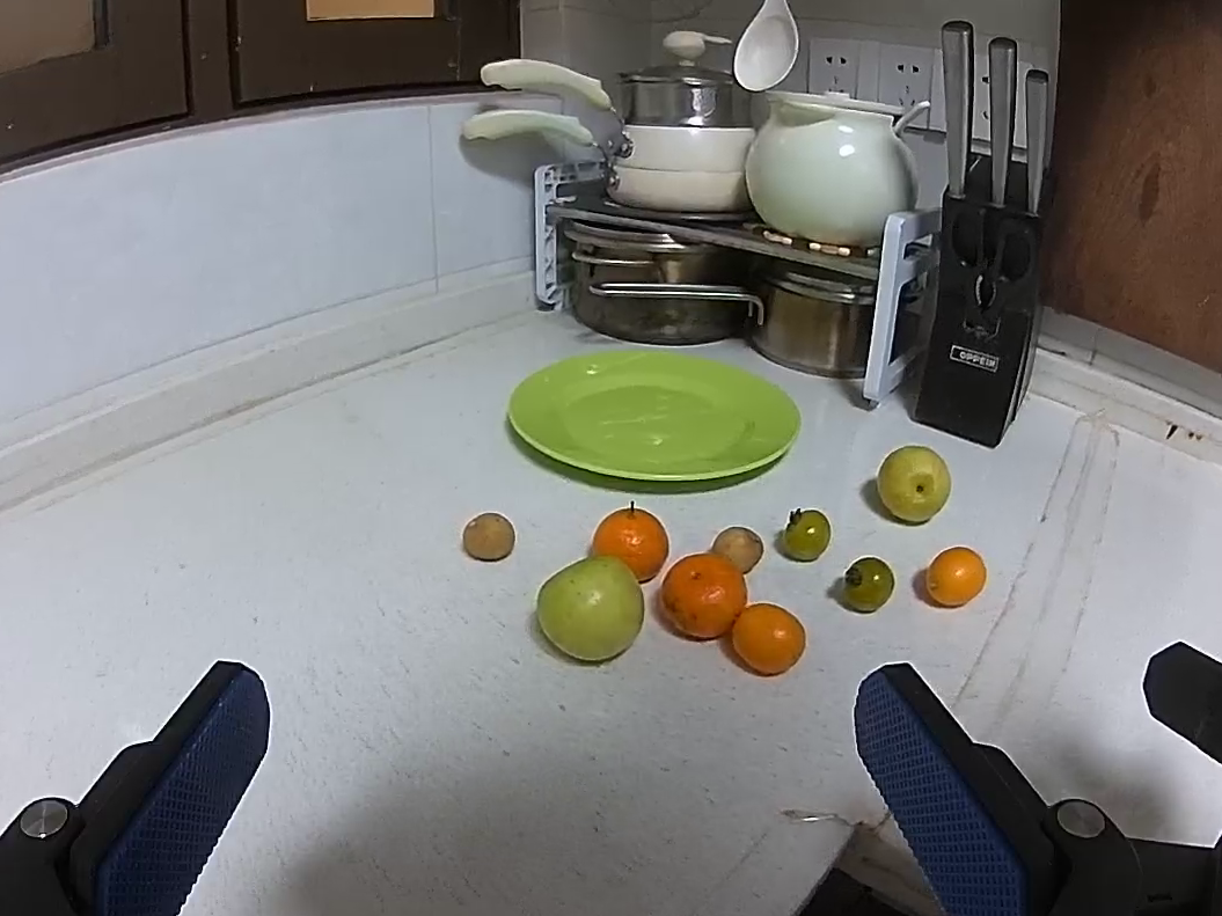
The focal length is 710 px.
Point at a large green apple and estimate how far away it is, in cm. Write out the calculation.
Position in the image: (591, 607)
Edge pixels: (550, 647), (635, 573)
Apparent size = sqrt((635 - 550)**2 + (647 - 573)**2) = 113 px
True size ~ 5.2 cm
Depth = focal length * true size / apparent size = 710 * 5.2 / 113 = 32.7 cm
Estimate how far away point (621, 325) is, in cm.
71.9
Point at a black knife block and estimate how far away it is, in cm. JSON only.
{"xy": [977, 317], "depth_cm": 49.5}
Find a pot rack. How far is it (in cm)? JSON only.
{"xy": [722, 236], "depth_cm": 60.6}
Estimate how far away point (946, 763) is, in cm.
7.5
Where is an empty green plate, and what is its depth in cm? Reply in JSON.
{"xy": [655, 416], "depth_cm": 55.8}
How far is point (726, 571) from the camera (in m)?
0.338
